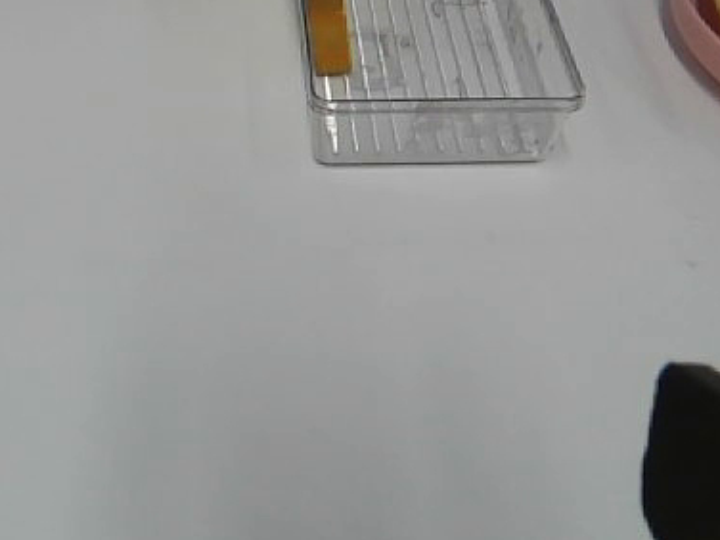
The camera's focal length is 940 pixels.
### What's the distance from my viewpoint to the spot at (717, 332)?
The spot at (717, 332) sits about 44.8 cm away.

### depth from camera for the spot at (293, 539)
Roughly 36.7 cm from the viewpoint.

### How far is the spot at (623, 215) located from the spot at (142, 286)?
Straight line: 23.8 cm.

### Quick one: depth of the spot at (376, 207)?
It's about 46.8 cm away.

